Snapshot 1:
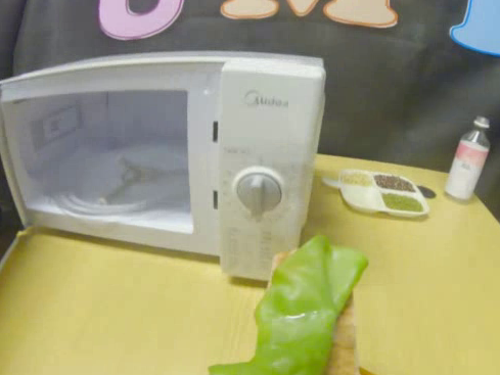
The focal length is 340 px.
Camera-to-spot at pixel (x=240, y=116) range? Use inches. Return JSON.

{"estimate_in": 11.5}

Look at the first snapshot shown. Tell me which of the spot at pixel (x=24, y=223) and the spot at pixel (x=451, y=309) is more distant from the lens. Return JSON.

{"estimate": "spot at pixel (x=24, y=223)"}

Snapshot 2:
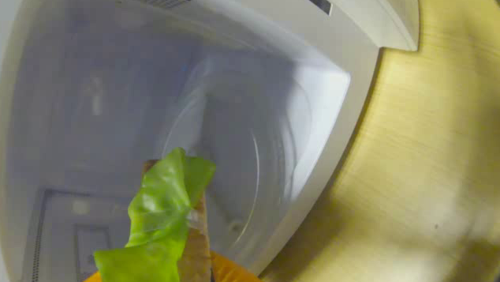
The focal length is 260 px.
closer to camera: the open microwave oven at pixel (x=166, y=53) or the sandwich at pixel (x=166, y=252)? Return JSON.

{"estimate": "sandwich"}

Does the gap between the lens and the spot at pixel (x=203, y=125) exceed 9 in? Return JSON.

{"estimate": true}

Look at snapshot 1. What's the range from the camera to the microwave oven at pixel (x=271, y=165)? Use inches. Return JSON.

{"estimate_in": 12.1}

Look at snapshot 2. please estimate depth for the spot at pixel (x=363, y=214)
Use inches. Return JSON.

{"estimate_in": 7.6}

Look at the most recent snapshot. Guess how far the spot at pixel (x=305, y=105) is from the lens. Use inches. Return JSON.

{"estimate_in": 8.1}

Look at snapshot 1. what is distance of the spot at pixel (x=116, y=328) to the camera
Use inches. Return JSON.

{"estimate_in": 12.2}

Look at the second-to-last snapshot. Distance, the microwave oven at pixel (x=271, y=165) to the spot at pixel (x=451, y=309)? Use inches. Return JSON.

{"estimate_in": 12.0}

